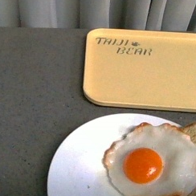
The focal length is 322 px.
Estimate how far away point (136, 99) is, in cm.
49.3
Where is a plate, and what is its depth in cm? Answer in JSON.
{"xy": [85, 189], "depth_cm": 35.2}
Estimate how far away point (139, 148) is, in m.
0.362
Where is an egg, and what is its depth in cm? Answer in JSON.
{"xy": [153, 164], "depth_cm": 33.0}
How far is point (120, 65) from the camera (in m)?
0.573
